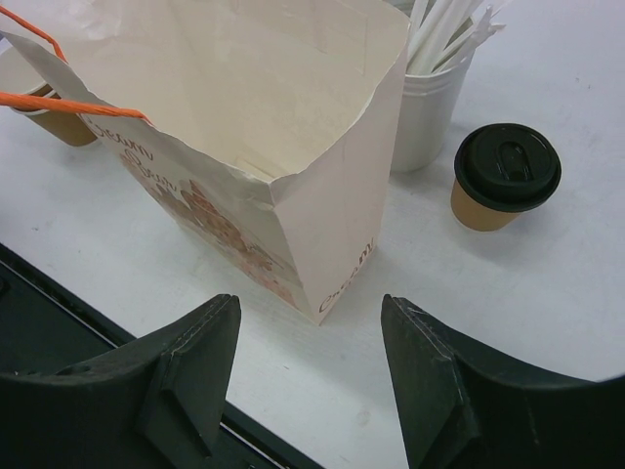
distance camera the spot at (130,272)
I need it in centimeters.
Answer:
44.1 centimeters.
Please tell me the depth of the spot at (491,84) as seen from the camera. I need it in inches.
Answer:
Close to 19.2 inches.
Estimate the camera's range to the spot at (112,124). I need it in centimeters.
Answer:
It's roughly 23.8 centimeters from the lens.
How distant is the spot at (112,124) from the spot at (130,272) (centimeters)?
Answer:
24.7 centimeters
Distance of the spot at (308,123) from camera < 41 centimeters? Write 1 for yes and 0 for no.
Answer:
1
